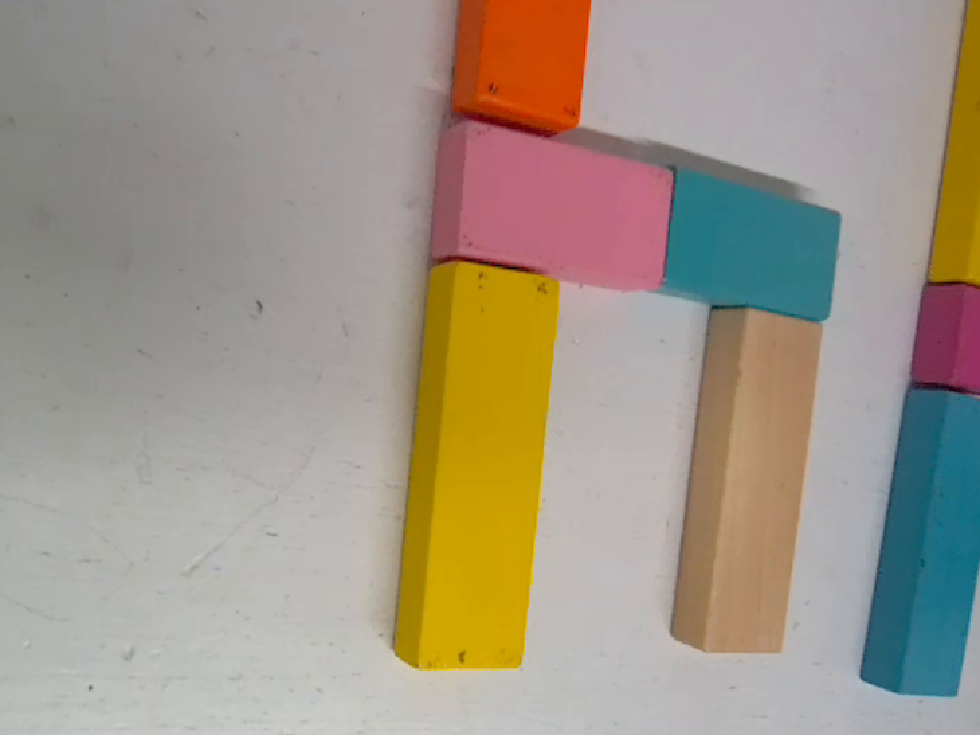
Query: The yellow block located at 487,328 less wide than 1 cm? (Y/N)
Result: N.
Query: How far does the yellow block located at 487,328 lie from the point of view of this shot?
Result: 20.8 cm.
